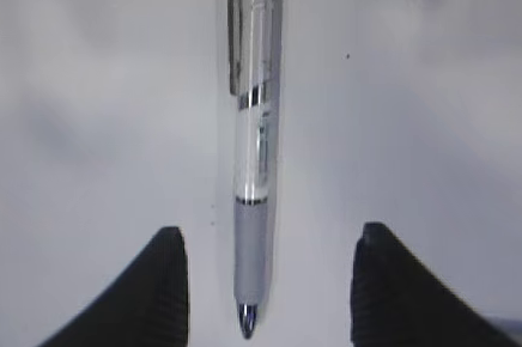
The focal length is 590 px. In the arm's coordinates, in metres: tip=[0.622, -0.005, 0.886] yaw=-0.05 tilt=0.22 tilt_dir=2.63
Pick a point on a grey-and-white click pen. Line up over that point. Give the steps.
Grey-and-white click pen: pixel (254, 123)
Where the gripper would land: (312, 109)
Offset right in the image ≈ -0.020 m
Offset up in the image ≈ -0.005 m
Image right, in the arm's axes = (cos(yaw), sin(yaw)) = (cos(-0.05), sin(-0.05)) = (0.999, -0.050)
Image up, in the arm's axes = (-sin(yaw), cos(yaw)) = (0.050, 0.999)
Move = offset right × image right + offset up × image up = -0.020 × (0.999, -0.050) + (-0.005) × (0.050, 0.999) = (-0.020, -0.004) m
Target = tip + move = (0.622, -0.005) + (-0.020, -0.004) = (0.602, -0.009) m
Length of the move = √((-0.020)² + (-0.004)²) = 0.02040 m
Lined up before the move (within 0.02 m)? 0.02040 ≥ 0.02, so no
